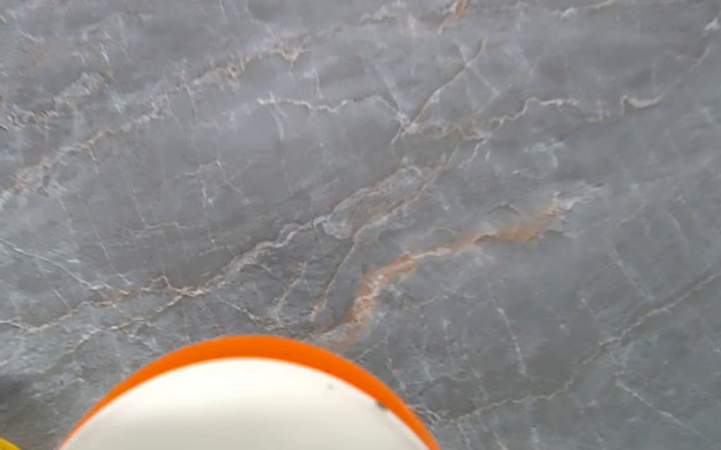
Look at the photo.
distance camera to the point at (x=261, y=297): 192 mm
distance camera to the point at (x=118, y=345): 179 mm
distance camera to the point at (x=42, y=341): 175 mm
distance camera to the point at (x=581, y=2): 247 mm
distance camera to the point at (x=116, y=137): 202 mm
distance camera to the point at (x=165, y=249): 192 mm
